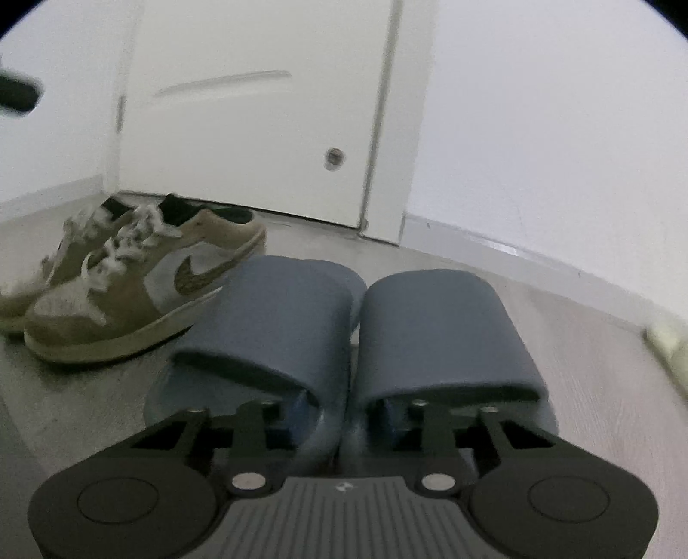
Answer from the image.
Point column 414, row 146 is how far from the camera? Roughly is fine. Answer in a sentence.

The depth is 567 millimetres.

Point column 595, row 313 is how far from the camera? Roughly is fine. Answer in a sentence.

The depth is 454 millimetres.

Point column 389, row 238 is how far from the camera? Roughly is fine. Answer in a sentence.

The depth is 654 millimetres.

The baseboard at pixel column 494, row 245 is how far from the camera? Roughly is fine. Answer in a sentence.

The depth is 578 millimetres.

